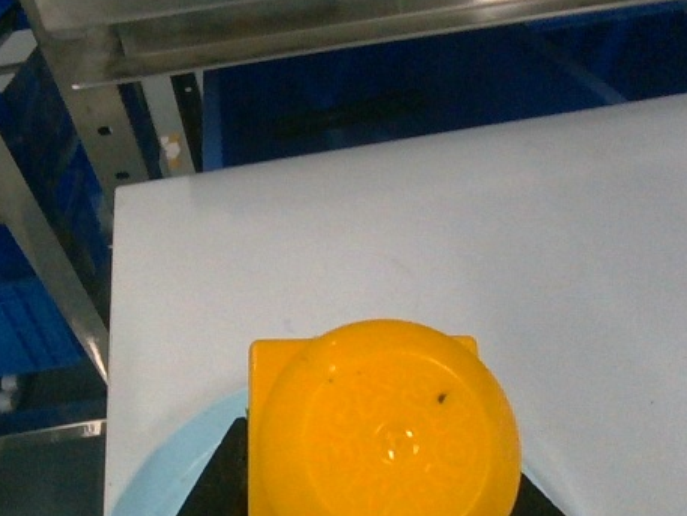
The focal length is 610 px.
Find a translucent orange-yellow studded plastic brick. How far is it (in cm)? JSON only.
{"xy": [379, 510], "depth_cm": 6.0}
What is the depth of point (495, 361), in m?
0.291
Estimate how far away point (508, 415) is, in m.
0.069
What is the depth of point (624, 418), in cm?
26.7
